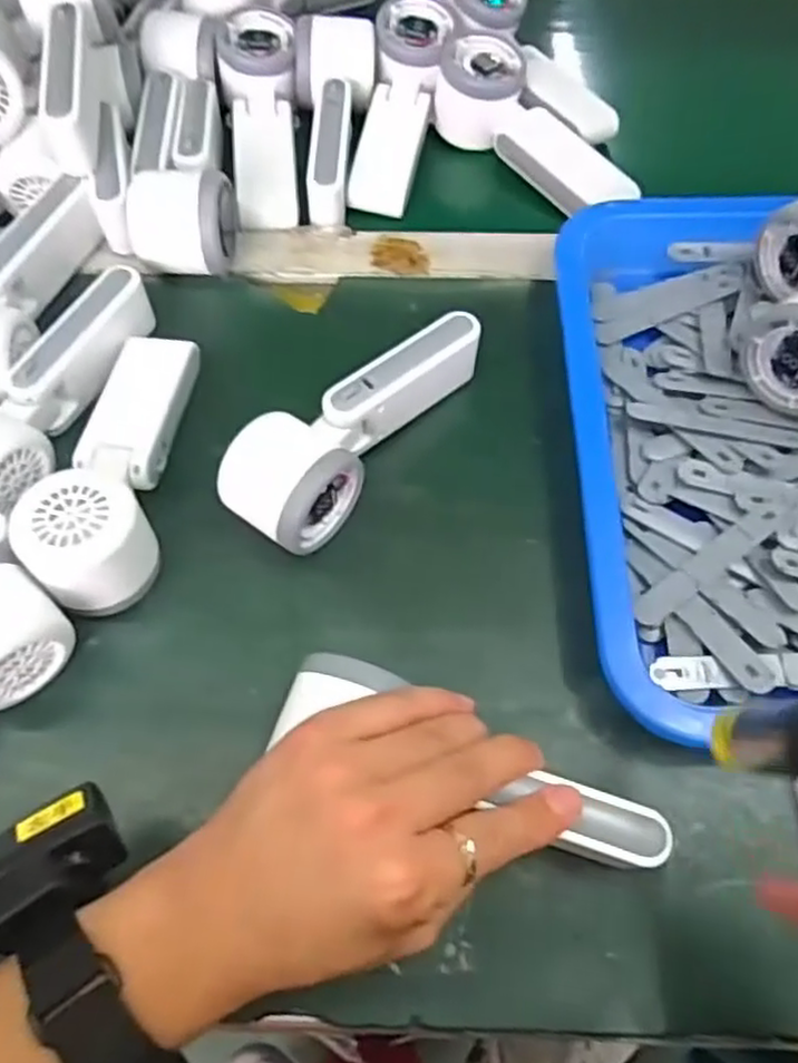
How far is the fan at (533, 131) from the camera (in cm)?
51.4
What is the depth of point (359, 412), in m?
0.373
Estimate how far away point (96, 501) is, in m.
0.366
